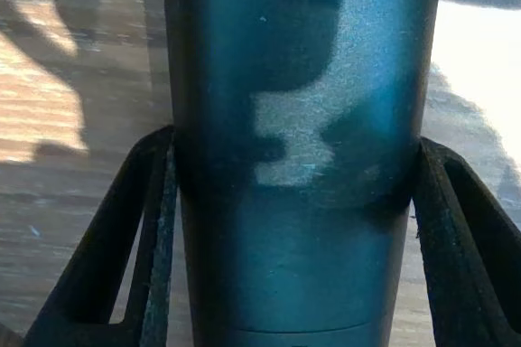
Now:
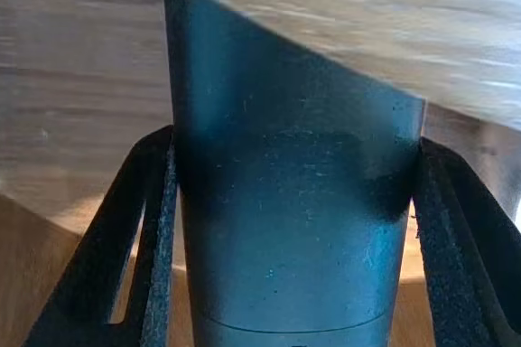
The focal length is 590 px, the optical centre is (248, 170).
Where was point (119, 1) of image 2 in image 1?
[131, 46]
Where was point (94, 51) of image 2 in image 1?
[98, 117]
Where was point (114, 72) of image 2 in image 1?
[125, 147]
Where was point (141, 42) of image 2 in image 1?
[161, 103]
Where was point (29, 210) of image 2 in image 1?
[18, 334]
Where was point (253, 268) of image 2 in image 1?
moved
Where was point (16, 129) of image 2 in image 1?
out of view
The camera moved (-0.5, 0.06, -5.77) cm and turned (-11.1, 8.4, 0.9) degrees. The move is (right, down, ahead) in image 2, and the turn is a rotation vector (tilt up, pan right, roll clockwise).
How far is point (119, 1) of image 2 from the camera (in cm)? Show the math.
In image 1: (131, 46)
Lens distortion: small
Without the rotation = (131, 46) rotated by (11.1, -8.4, -0.9) degrees = (23, -86)
Disparity in x = 23 − 119 = -96 px
Pixels from centre = 23 − 248 = -225 px
Depth = (focal length × move right − pixels from centre × move ahead) / disparity = (590 × (-0.5) − (-225) × (-5.77)) / (-96) = (-295 − 1298.25) / (-96) = -1593.25 / (-96) = 16.6 cm
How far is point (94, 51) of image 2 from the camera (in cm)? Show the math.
In image 1: (98, 117)
Lens distortion: small
Without the rotation = (98, 117) rotated by (11.1, -8.4, -0.9) degrees = (-8, -5)
Disparity in x = -8 − 94 = -102 px
Pixels from centre = -8 − 248 = -256 px
Depth = (focal length × move right − pixels from centre × move ahead) / disparity = (590 × (-0.5) − (-256) × (-5.77)) / (-102) = (-295 − 1477.12) / (-102) = -1772.12 / (-102) = 17.4 cm
